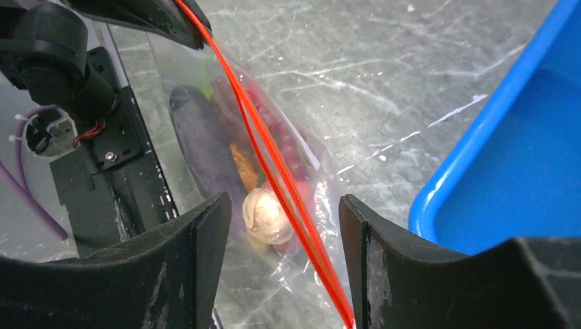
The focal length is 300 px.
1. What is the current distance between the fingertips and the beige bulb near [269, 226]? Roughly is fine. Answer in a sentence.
From the end effector fingertips to the beige bulb near [269, 226] it is 0.09 meters.
